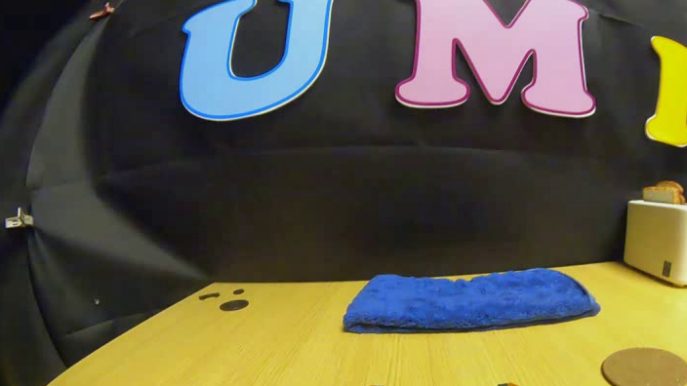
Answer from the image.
Q1. Give the depth of pixel column 604, row 82 relative to the camera.
A. 39.5 inches
B. 11.4 inches
C. 17.2 inches
D. 26.1 inches
A1. C

Q2. Is pixel column 405, row 244 nearer the camera than pixel column 201, row 364, or is it the reverse?
A. pixel column 405, row 244
B. pixel column 201, row 364
A2. B

Q3. How far do you reckon pixel column 495, row 200 is from pixel column 201, row 364?
A. 31.5 inches
B. 21.8 inches
A3. B

Q4. Find the depth of pixel column 535, row 266.
A. 21.0 inches
B. 73.9 inches
C. 138.8 inches
D. 39.4 inches
A4. A

Q5. Compute the depth of pixel column 495, row 200 in camera coordinates.
A. 40.0 inches
B. 20.7 inches
A5. B

Q6. What's the depth of pixel column 365, row 108 in this frame?
A. 14.2 inches
B. 21.1 inches
A6. B

